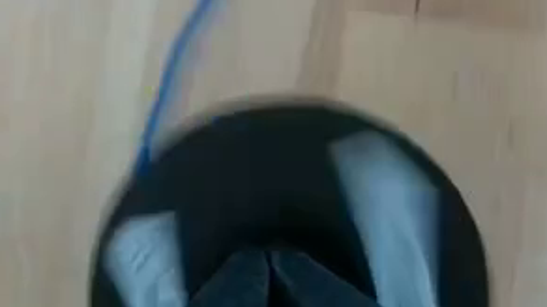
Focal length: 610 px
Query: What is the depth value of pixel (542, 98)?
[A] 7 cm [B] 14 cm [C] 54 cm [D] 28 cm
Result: B
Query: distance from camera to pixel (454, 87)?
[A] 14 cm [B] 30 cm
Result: A
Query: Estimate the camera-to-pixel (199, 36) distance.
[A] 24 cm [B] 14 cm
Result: B
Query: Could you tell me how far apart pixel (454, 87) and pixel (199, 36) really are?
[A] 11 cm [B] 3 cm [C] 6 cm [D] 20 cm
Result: C
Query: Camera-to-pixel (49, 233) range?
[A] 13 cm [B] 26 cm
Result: A
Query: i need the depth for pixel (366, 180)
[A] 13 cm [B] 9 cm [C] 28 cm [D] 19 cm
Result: A
